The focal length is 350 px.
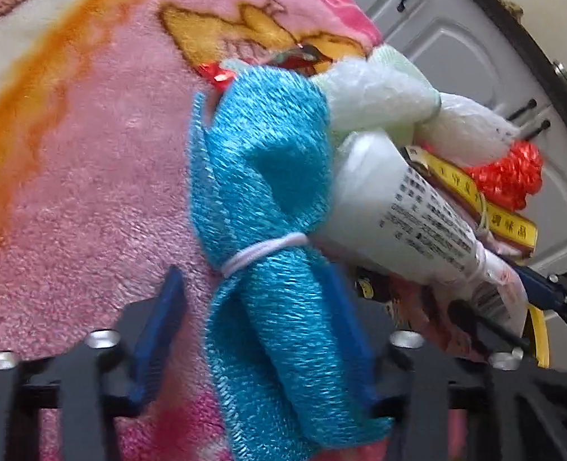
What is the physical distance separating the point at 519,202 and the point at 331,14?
0.271 meters

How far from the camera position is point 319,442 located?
10.6cm

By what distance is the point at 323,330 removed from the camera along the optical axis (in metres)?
0.106

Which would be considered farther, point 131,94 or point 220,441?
point 131,94

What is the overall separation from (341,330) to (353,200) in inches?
2.49

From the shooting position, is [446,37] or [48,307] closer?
[48,307]

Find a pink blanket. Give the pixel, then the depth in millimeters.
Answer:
[54, 200], 106 millimeters

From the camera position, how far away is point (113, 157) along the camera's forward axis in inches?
4.98

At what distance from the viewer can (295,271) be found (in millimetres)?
110

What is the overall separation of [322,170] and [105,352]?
9.6 centimetres

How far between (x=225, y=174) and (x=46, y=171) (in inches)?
2.76

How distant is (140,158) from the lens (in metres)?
0.134

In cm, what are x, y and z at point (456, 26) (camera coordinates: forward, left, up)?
(65.4, -43.5, 47.2)

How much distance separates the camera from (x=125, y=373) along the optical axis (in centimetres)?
7.0

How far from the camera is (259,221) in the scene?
11.2 centimetres

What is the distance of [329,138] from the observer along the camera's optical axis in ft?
0.458

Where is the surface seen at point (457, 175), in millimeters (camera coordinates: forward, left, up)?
(185, -104, 30)

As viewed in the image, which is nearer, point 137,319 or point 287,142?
point 137,319

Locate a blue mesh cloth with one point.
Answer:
(278,228)
